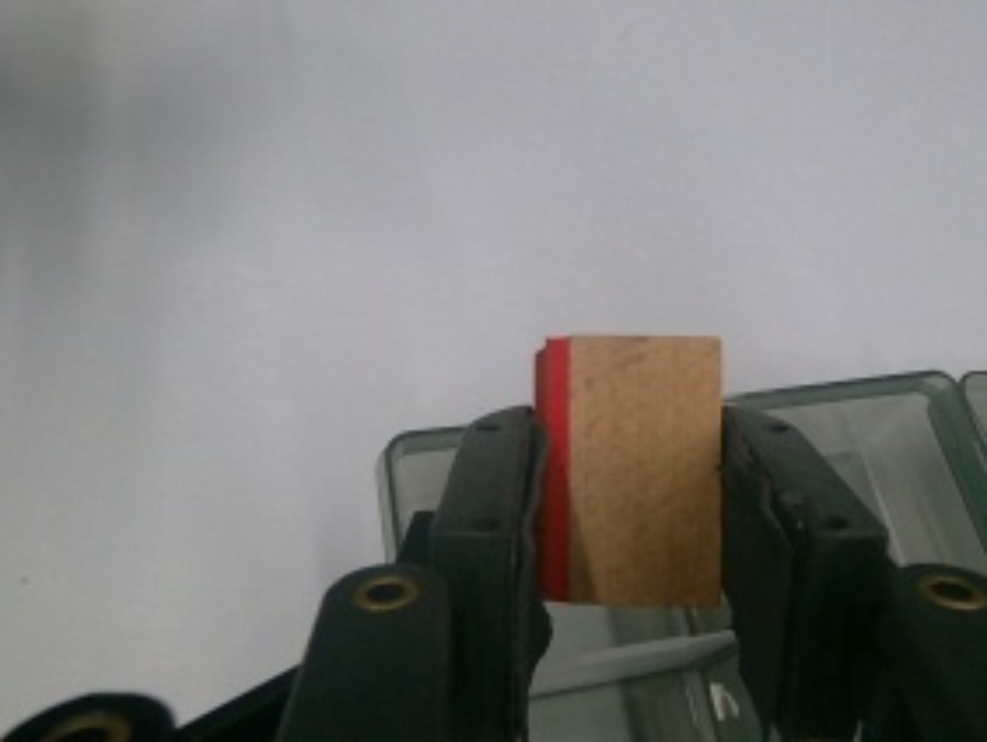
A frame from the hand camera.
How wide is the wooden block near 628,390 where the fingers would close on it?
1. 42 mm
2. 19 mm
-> 2. 19 mm
